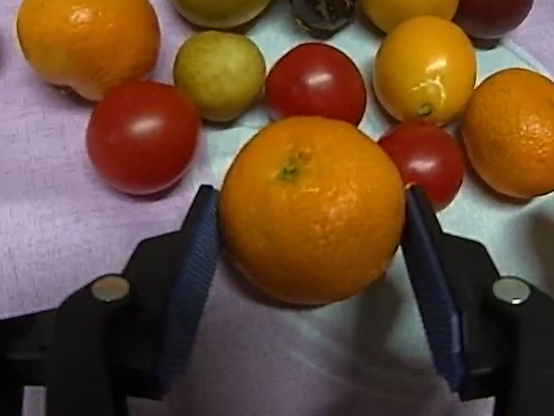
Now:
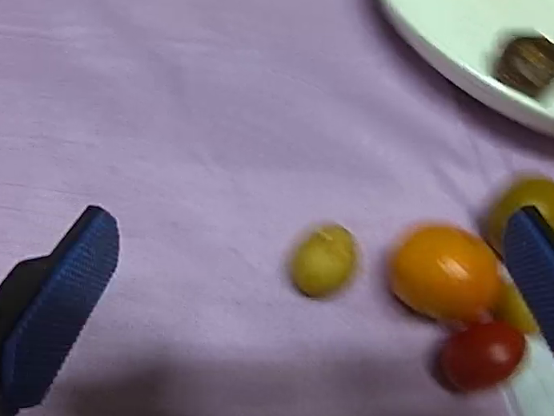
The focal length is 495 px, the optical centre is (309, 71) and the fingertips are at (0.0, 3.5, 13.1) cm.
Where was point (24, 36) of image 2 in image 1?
out of view
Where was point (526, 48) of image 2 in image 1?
out of view
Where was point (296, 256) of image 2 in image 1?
out of view
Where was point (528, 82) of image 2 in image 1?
out of view
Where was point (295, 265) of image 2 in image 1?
out of view
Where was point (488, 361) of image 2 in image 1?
[136, 133]
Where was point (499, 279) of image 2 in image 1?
[159, 34]
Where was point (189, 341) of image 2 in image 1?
out of view
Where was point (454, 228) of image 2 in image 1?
out of view
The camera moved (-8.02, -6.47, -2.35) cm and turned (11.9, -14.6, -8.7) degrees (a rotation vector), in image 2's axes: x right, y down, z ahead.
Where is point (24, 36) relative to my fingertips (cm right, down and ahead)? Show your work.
Match in image 1: out of view, so can't triangulate
Estimated depth ≈ 23.3 cm
Right of the camera ≈ -15.3 cm
Down from the camera ≈ -1.9 cm
From the fingertips = (right, down, depth) − fingertips = (-15.3, -1.9, 23.3) − (0.0, 3.5, 13.1) = (-15.3, -5.4, 10.2) cm
Between the fingers? no
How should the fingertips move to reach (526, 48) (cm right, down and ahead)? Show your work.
Match in image 1: out of view, so can't triangulate
Estimated depth ≈ 26.3 cm
Right of the camera ≈ 12.4 cm
Down from the camera ≈ -1.3 cm
From the fingertips = (right, down, depth) − fingertips = (12.4, -1.3, 26.3) − (0.0, 3.5, 13.1) = (12.4, -4.8, 13.2) cm
Between the fingers? no
